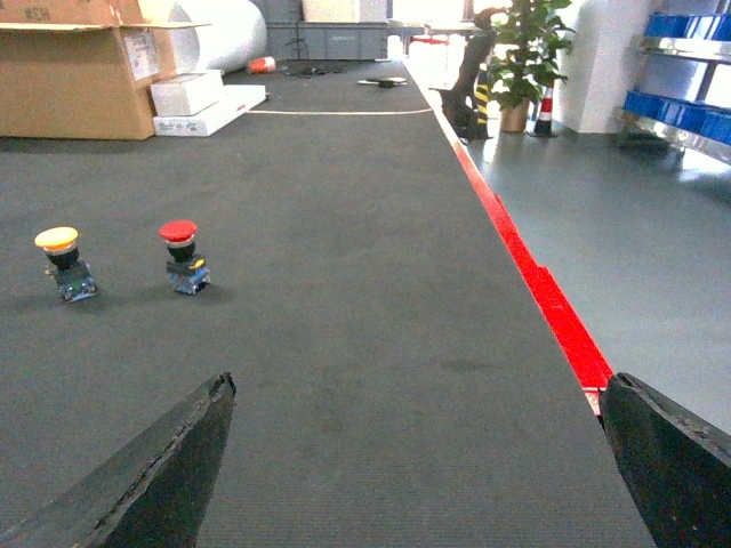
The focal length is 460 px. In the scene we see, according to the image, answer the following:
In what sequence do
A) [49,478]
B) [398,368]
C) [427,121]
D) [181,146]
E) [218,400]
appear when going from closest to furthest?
[218,400], [49,478], [398,368], [181,146], [427,121]

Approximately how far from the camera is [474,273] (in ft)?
1.906

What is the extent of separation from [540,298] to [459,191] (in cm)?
36.4

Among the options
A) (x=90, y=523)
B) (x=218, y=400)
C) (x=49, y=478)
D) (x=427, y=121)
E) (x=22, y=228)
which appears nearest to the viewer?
(x=90, y=523)

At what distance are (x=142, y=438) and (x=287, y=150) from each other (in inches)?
41.41

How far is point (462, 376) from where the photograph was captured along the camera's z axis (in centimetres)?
41.2

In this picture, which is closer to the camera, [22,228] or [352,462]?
[352,462]

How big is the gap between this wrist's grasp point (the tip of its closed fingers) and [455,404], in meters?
0.298

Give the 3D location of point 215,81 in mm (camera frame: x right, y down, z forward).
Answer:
(-452, -588, 1310)

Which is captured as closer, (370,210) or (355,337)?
(355,337)

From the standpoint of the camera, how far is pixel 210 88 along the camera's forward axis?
1.260m

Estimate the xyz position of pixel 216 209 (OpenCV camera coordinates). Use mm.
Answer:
(-258, -126, 755)

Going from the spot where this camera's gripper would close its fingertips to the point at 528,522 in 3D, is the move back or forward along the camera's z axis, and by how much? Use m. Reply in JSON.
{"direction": "forward", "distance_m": 0.196}

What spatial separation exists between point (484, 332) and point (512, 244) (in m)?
0.238

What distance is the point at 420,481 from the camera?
322 millimetres

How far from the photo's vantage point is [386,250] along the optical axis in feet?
2.082

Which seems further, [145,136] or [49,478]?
[145,136]

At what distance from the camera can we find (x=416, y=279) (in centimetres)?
56.4

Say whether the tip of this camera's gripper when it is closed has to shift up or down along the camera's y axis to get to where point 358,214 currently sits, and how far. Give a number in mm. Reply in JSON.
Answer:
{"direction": "up", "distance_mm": 140}

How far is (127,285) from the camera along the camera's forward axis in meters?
0.535

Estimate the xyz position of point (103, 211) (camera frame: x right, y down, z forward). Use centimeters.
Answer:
(-43.8, -12.1, 74.2)

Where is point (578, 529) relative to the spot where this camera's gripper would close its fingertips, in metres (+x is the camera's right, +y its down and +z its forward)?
(0.124, 0.134, 0.193)

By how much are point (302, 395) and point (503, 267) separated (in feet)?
1.078

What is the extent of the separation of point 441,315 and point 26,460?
376mm

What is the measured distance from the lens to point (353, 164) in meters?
0.963

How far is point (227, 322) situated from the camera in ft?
1.566

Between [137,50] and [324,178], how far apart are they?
0.590 meters
